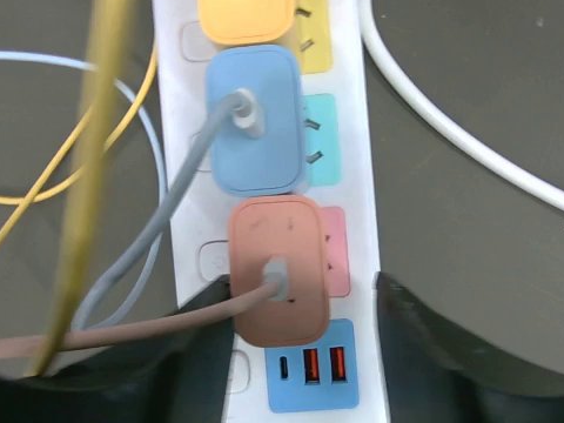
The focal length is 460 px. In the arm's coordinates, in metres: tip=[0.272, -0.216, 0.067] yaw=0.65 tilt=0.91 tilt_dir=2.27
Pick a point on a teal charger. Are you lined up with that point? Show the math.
Teal charger: at (263, 166)
Where the gripper would land, going straight down: (305, 285)
Offset right in the image ≈ -0.010 m
Offset up in the image ≈ 0.035 m
Image right, in the arm's axes = (cos(yaw), sin(yaw)) = (cos(0.65), sin(0.65)) = (0.796, 0.605)
Image up, in the arm's axes = (-sin(yaw), cos(yaw)) = (-0.605, 0.796)
Move = offset right × image right + offset up × image up = -0.010 × (0.796, 0.605) + 0.035 × (-0.605, 0.796) = (-0.029, 0.022) m
Target = tip + move = (0.272, -0.216) + (-0.029, 0.022) = (0.243, -0.194) m
Distance to move = √((-0.029)² + 0.022²) = 0.036 m
Lined up (within 0.02 m)? 0.036 ≥ 0.02, so no
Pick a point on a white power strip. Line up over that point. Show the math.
White power strip: at (200, 220)
Where the gripper would land, going straight down: (305, 285)
Offset right in the image ≈ -0.041 m
Offset up in the image ≈ 0.022 m
Image right, in the arm's axes = (cos(yaw), sin(yaw)) = (cos(0.65), sin(0.65)) = (0.796, 0.605)
Image up, in the arm's axes = (-sin(yaw), cos(yaw)) = (-0.605, 0.796)
Move = offset right × image right + offset up × image up = -0.041 × (0.796, 0.605) + 0.022 × (-0.605, 0.796) = (-0.046, -0.007) m
Target = tip + move = (0.272, -0.216) + (-0.046, -0.007) = (0.226, -0.223) m
Distance to move = √((-0.046)² + (-0.007)²) = 0.047 m
Already lined up (within 0.02 m)? 0.047 ≥ 0.02, so no
